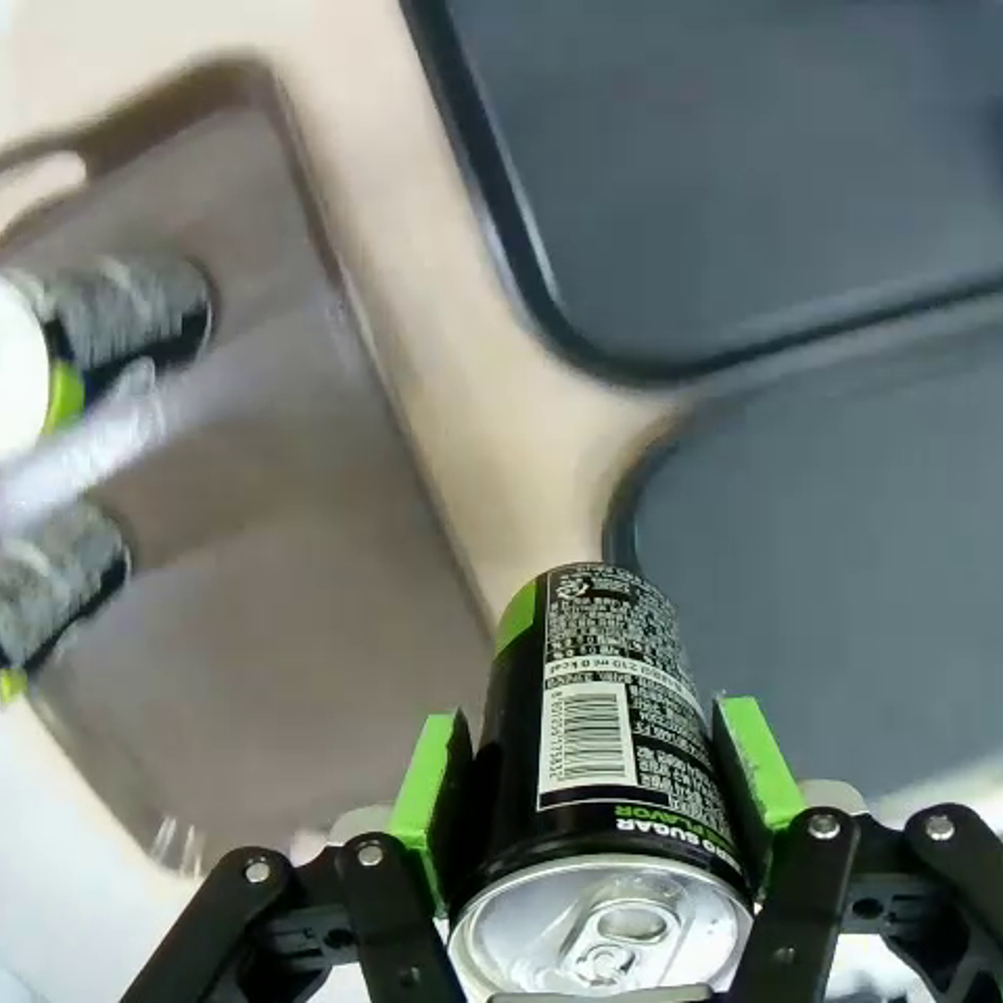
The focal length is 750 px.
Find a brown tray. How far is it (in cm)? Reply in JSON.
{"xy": [247, 698], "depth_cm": 35.4}
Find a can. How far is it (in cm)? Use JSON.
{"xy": [604, 887], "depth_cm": 9.4}
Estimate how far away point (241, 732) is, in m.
0.365
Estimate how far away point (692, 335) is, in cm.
27.5
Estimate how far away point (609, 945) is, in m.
0.099
